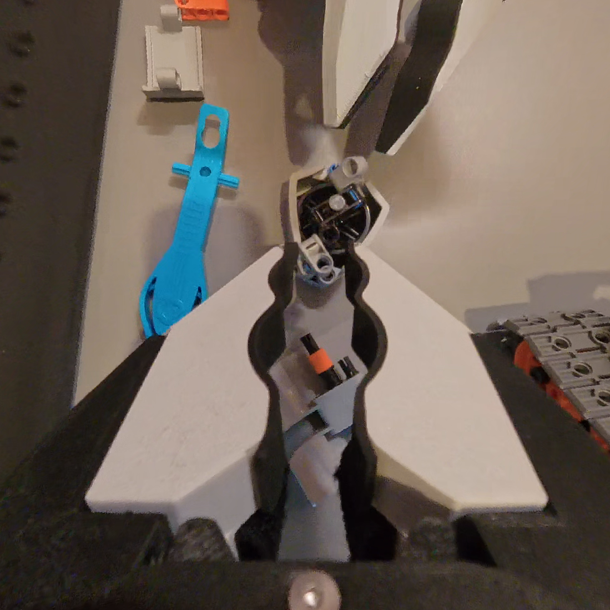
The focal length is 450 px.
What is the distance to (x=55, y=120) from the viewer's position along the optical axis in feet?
0.574

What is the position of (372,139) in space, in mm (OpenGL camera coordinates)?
(33, 78, -205)

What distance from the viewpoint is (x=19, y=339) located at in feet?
0.538

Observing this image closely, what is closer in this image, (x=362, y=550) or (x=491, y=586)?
(x=491, y=586)

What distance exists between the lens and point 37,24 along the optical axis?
0.177 m

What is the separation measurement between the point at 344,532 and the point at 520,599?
147mm

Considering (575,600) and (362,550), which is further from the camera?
(362,550)

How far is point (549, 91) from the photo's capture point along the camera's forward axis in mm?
217

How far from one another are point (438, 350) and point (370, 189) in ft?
0.342

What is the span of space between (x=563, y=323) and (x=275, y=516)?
5.29 inches

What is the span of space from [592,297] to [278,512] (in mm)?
172

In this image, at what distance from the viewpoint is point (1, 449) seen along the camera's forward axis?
0.522ft

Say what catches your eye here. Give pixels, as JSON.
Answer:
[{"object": "grey plate", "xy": [173, 64]}]

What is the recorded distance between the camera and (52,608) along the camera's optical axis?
5.4 centimetres

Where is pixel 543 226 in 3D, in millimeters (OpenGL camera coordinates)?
(115, 38, -208)

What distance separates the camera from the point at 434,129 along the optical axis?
0.209 metres

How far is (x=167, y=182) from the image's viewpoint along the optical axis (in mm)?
194
